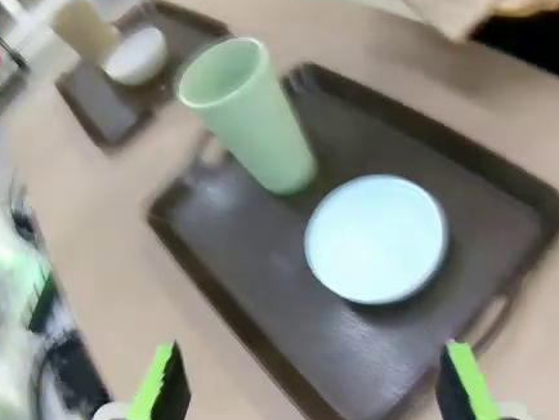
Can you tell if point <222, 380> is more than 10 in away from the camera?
yes
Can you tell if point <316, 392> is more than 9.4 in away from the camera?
yes
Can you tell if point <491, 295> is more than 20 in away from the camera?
no
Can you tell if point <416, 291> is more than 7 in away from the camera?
yes
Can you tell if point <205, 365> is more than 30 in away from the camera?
no
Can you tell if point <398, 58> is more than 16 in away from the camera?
yes
